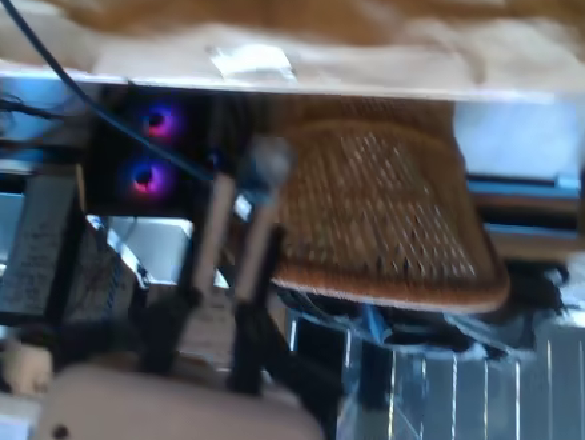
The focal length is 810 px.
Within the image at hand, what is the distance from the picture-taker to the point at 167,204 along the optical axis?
1.84 m

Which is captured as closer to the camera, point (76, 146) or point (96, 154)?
point (96, 154)

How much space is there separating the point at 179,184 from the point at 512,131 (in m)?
0.99

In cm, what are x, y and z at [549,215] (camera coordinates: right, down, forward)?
(78.6, -1.4, 248.8)

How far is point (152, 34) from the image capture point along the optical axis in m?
0.51

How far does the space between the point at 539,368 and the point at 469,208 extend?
186.6cm

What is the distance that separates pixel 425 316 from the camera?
2217 mm

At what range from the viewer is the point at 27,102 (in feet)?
8.05

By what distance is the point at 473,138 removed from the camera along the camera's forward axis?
2.34m

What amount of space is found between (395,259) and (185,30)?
95.4 cm

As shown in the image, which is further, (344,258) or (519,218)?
(519,218)

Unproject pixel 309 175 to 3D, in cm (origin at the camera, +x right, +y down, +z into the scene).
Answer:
(3.2, -8.3, 150.3)

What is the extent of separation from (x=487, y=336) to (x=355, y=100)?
0.86 meters

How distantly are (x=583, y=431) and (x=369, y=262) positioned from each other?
6.859 feet

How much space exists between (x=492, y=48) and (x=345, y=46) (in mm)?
87

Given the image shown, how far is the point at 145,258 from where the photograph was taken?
206.5 centimetres

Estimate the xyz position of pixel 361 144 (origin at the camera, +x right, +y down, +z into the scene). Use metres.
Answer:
(0.129, -0.140, 1.510)

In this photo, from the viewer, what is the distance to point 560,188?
2555 mm

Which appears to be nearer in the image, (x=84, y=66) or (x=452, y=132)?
(x=84, y=66)

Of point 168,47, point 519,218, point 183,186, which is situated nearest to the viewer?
point 168,47

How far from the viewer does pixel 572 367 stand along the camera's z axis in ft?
10.33

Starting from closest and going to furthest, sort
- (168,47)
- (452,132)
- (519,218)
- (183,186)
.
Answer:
(168,47)
(452,132)
(183,186)
(519,218)

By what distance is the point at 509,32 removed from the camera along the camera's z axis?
1.556 ft
